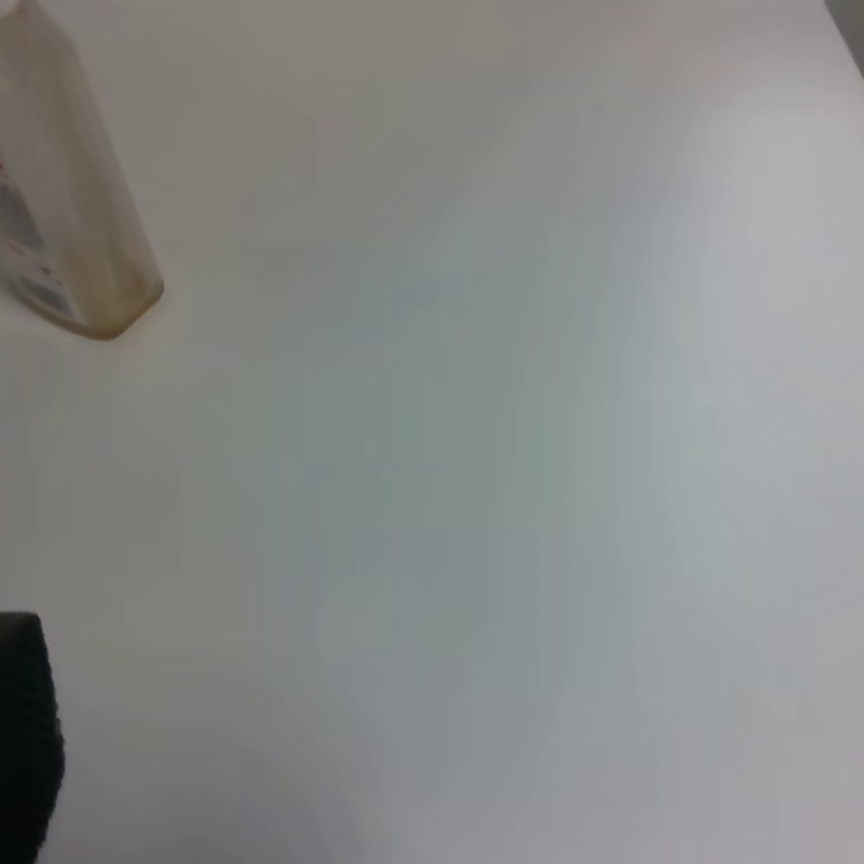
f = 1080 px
The in-plane displacement between the gripper axis and the bottle amounts to 5.8 inches to the left and 0.6 inches up.
Seen from the camera, the bottle lies at a depth of 14.1 inches.
